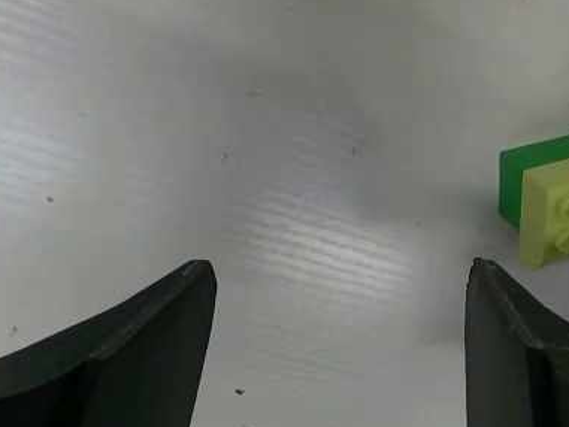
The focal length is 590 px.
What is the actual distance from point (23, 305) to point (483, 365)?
7.29 inches

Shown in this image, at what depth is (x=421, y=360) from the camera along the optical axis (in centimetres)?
29.7

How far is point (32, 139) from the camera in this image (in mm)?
208

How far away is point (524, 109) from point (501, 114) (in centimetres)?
1.1

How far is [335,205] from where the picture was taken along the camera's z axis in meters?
0.243

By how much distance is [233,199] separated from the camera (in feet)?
0.763

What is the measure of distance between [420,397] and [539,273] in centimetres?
9.2

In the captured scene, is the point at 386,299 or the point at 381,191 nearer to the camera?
the point at 381,191

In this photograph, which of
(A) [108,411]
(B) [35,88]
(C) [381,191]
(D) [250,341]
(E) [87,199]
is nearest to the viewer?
(A) [108,411]

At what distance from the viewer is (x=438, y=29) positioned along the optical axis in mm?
214

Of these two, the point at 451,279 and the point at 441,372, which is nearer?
the point at 451,279

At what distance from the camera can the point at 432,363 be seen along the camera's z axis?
300 mm

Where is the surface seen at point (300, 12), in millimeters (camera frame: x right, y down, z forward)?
(6, -69, 203)

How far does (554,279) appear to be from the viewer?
11.33 inches

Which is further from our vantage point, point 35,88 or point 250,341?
point 250,341

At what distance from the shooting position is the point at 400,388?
0.996 ft

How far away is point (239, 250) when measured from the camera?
244 mm

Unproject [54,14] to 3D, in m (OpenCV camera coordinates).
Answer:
(-0.072, -0.063, 0.190)

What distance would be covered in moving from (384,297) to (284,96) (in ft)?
0.359

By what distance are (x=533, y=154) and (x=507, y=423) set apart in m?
0.179

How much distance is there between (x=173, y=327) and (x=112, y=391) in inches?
1.19

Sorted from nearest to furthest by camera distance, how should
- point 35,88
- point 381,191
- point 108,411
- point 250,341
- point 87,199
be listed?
1. point 108,411
2. point 35,88
3. point 87,199
4. point 381,191
5. point 250,341

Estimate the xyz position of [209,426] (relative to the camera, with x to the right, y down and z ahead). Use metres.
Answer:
(-0.036, 0.103, 0.289)
